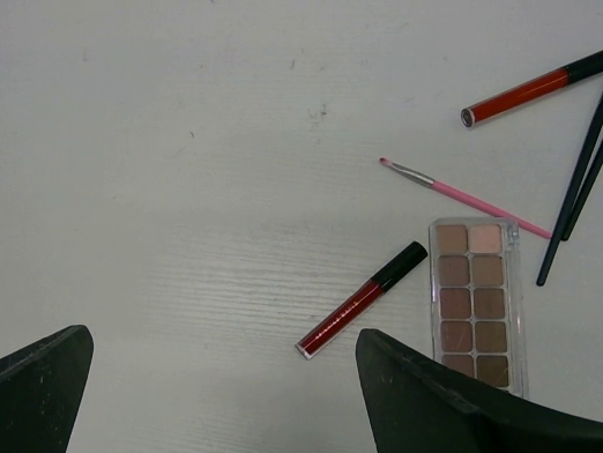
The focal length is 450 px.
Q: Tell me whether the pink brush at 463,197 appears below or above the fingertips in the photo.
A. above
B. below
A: A
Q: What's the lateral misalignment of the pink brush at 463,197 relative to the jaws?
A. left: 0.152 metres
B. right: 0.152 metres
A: B
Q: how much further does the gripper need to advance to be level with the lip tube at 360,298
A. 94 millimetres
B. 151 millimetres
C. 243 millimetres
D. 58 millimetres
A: A
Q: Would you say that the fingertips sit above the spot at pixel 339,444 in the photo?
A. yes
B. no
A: A
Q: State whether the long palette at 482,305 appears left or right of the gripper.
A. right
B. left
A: A
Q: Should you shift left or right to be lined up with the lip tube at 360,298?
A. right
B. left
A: A
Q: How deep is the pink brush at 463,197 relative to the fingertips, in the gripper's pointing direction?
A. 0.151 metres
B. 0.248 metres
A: A
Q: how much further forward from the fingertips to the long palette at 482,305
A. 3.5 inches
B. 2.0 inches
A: A
